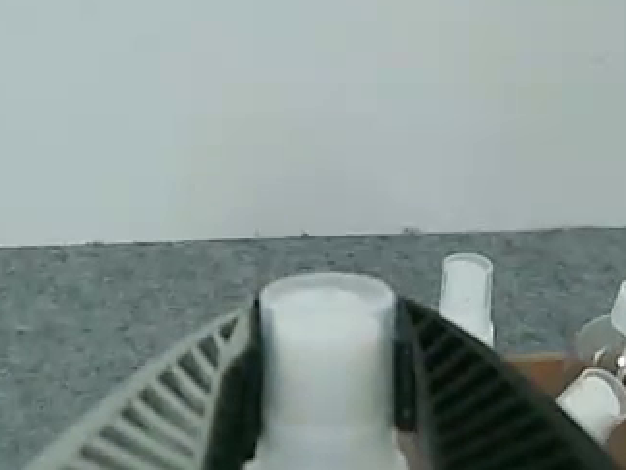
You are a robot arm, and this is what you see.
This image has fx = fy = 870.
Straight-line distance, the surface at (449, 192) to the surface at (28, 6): 9.9 inches.
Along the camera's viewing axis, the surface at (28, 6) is 16.7 inches out.
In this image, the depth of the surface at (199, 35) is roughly 17.5 inches.
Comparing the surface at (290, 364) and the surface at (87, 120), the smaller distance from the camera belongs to the surface at (290, 364).
